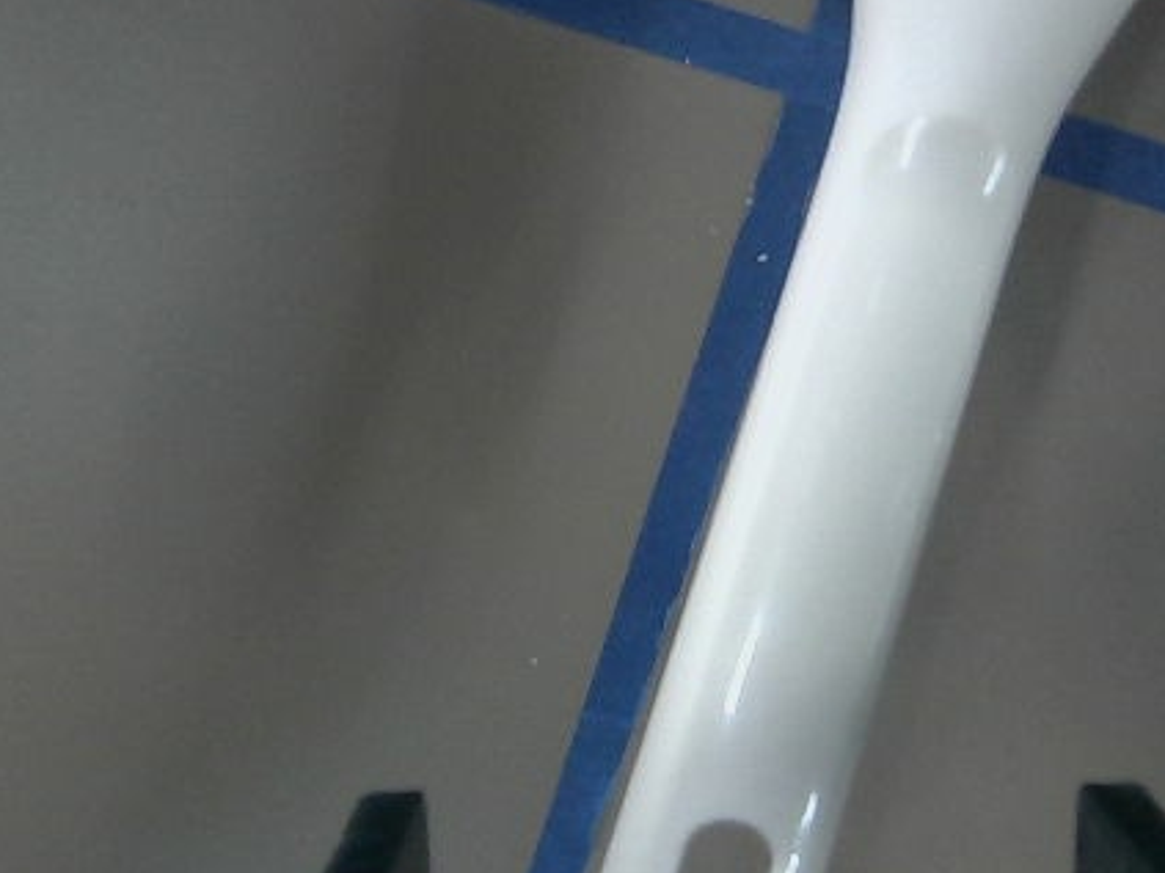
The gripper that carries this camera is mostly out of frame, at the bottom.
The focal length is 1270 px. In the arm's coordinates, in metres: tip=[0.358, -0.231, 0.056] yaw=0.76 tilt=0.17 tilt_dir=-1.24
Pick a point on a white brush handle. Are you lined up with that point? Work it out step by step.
White brush handle: pixel (868, 455)
Spot straight below the gripper: (750, 841)
Gap right in the image ≈ 0.012 m
Gap up in the image ≈ 0.053 m
Image right, in the arm's axes = (cos(yaw), sin(yaw)) = (cos(0.76), sin(0.76)) = (0.725, 0.689)
Image up, in the arm's axes = (-sin(yaw), cos(yaw)) = (-0.689, 0.725)
Move = gap right × image right + gap up × image up = 0.012 × (0.725, 0.689) + 0.053 × (-0.689, 0.725) = (-0.028, 0.047) m
Goal = tip + move = (0.358, -0.231) + (-0.028, 0.047) = (0.330, -0.184) m
Length of the move = √((-0.028)² + 0.047²) = 0.055 m
Lined up (within 0.02 m)? 0.055 ≥ 0.02, so no
